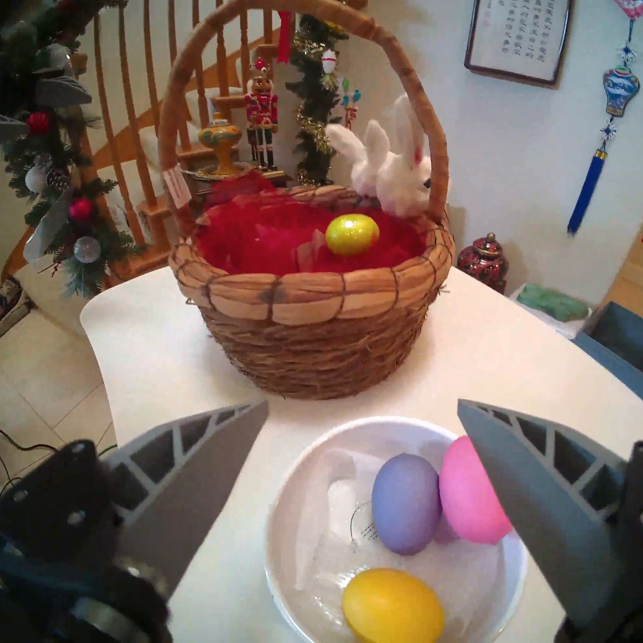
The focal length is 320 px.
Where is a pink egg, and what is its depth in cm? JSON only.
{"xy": [462, 490], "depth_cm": 14.9}
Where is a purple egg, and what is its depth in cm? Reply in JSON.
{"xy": [406, 503], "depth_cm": 16.2}
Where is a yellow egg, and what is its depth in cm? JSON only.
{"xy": [391, 604], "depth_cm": 12.4}
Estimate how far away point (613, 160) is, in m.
0.982
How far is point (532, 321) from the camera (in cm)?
38.0
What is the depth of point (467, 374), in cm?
30.7
